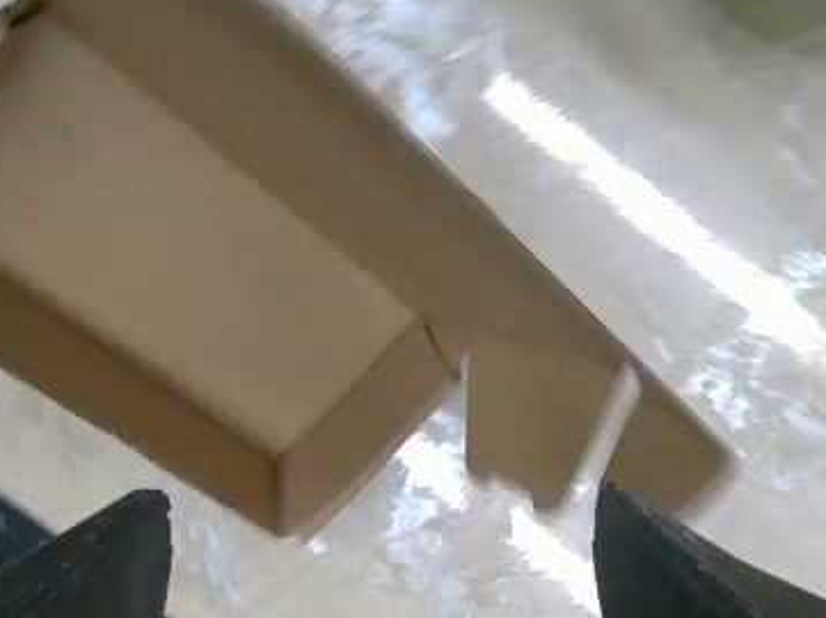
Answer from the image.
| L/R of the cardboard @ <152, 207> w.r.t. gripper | left |
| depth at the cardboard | 34.8 centimeters |
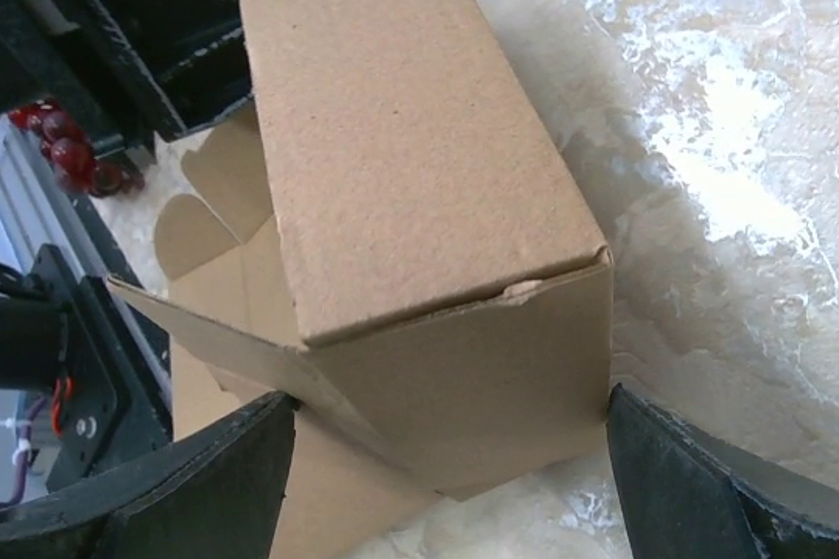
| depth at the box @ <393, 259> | 9.5 centimeters |
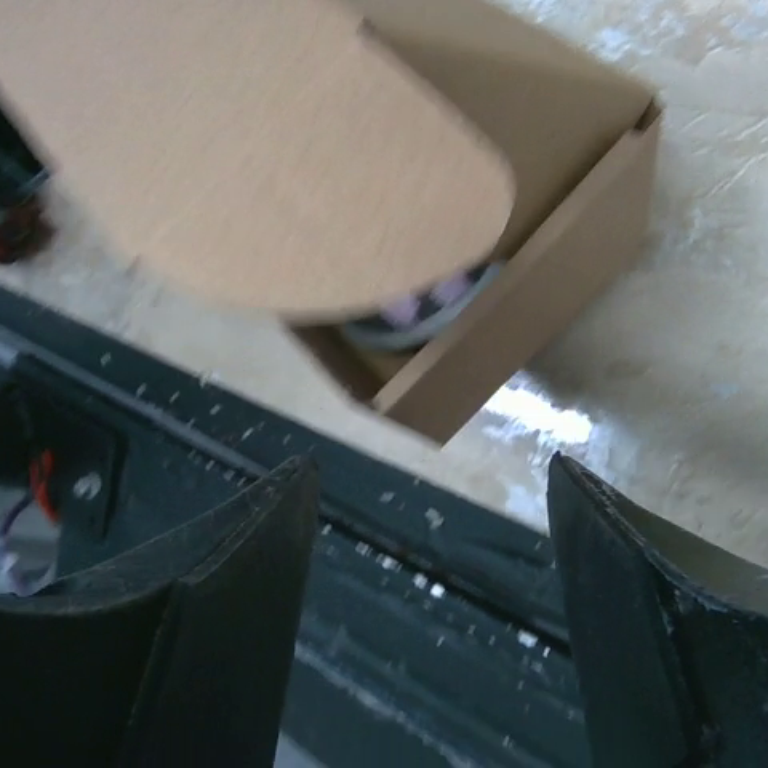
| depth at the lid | 9.1 centimeters |
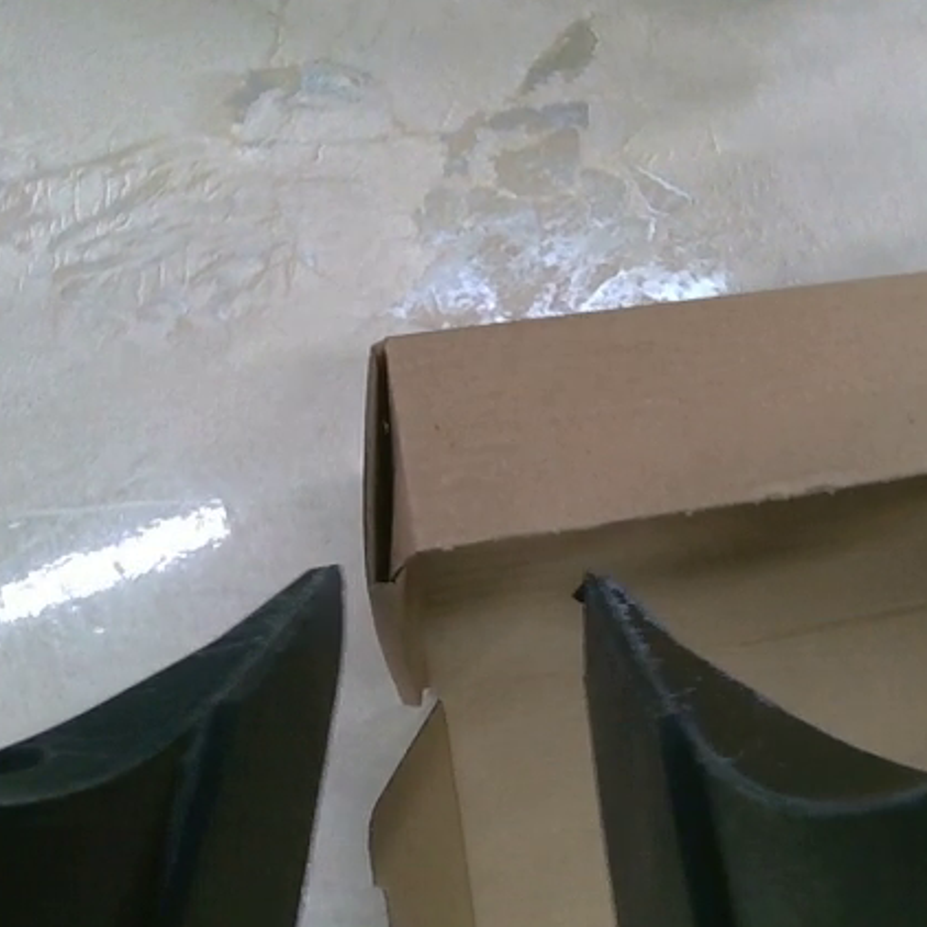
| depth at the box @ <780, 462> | 15.7 centimeters |
